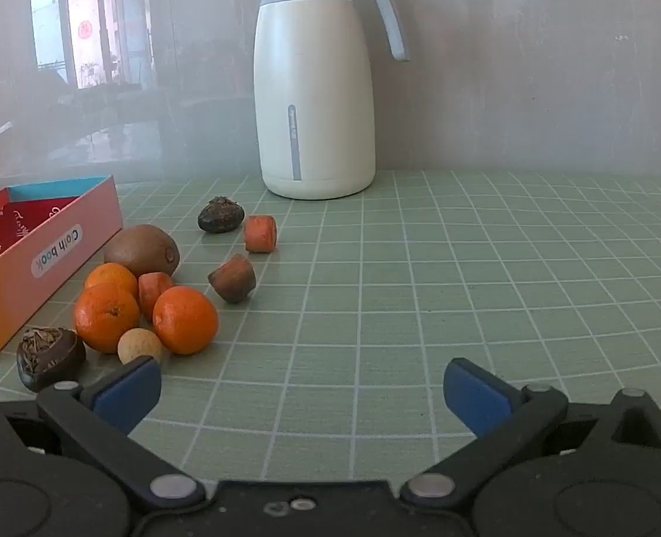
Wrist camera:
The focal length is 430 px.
Question: Is pixel <274, 235> less than 80 cm from the camera? Answer yes or no.
Answer: yes

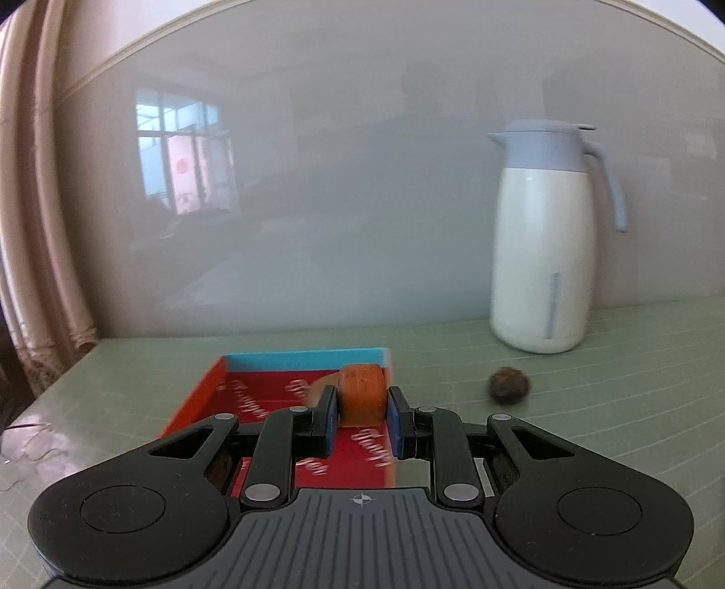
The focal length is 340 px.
Question: Is pixel <362, 314> less than 30 cm from the camera? Answer yes or no.
Answer: no

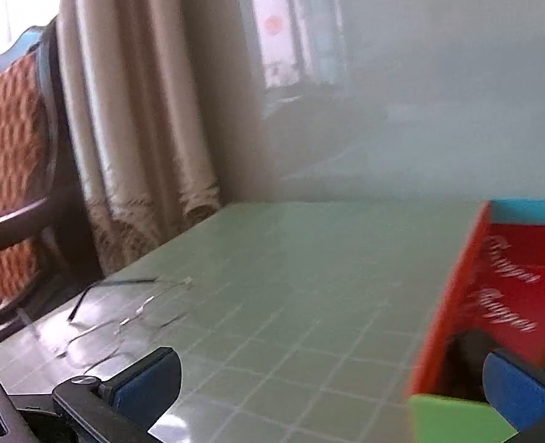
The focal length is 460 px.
Question: Is pixel <539, 401> less than 3.7 cm from the camera? Answer yes or no.
Answer: no

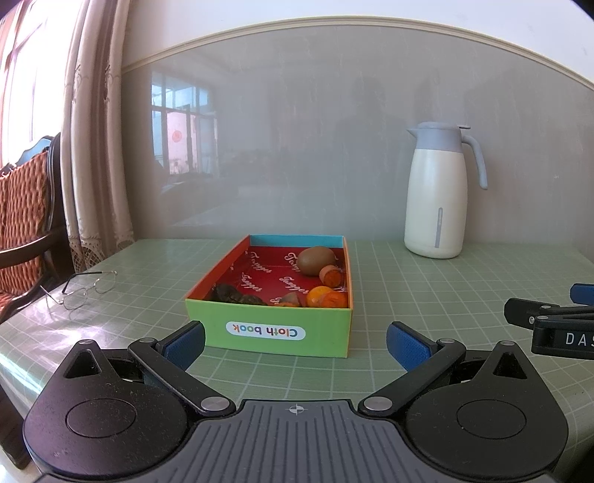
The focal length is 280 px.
Question: Is pixel <263, 266> less than 120 cm from the camera? Answer yes or no.
Answer: yes

